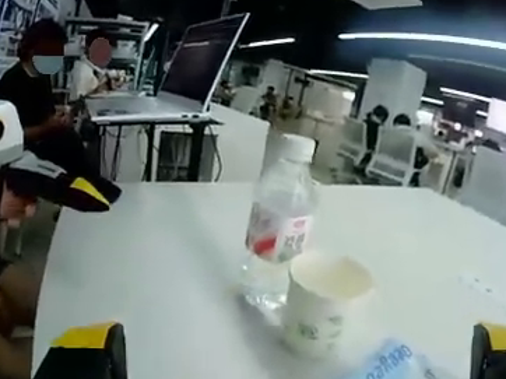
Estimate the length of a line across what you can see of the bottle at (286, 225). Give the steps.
Physical size ~ 5.5 cm
Opposite edges: (251, 219), (310, 230)
Size in the image = sqrt((310 - 251)**2 + (230 - 219)**2) = 60 px
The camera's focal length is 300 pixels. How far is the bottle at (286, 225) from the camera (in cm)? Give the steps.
Depth = focal length * physical size / size in the image = 300 * 5.5 / 60 = 27.5 cm
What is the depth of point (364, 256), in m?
0.461
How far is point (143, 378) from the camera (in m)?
0.178
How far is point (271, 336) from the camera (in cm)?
26.3
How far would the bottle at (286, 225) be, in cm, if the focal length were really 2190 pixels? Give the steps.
Depth = focal length * physical size / size in the image = 2190 * 5.5 / 60 = 200.8 cm
